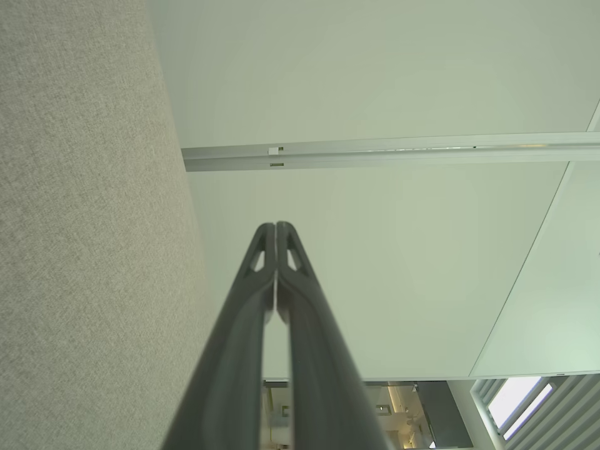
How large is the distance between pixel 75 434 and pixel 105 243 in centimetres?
13.3

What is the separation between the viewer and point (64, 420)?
7.08 inches

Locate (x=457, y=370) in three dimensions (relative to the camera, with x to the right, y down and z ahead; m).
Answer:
(0.582, 0.541, 1.199)

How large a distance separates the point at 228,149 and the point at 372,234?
450mm

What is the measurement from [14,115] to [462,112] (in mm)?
760

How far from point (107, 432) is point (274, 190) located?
0.634 metres

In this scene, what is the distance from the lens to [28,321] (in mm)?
153

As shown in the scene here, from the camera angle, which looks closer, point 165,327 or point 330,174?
point 165,327

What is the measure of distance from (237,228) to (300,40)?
496 millimetres

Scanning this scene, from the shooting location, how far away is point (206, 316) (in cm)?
50.8

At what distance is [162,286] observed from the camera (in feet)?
1.064

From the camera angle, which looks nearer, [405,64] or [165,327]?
[165,327]

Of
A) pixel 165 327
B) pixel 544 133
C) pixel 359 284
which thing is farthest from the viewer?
pixel 359 284

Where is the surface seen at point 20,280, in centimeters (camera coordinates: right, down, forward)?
(-15.1, 3.1, 14.7)

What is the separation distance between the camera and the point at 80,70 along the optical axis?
19.1 cm

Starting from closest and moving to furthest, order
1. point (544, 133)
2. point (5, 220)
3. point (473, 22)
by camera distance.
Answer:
point (5, 220) < point (473, 22) < point (544, 133)

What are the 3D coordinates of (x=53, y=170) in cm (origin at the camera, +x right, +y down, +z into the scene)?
(-15.1, -3.3, 16.9)

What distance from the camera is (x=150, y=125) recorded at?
0.304 meters

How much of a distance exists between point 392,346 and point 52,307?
1.131 m

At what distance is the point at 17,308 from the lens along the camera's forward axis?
0.479 feet

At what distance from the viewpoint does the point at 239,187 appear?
31.35 inches

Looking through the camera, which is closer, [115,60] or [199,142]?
[115,60]

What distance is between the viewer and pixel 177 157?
1.319ft
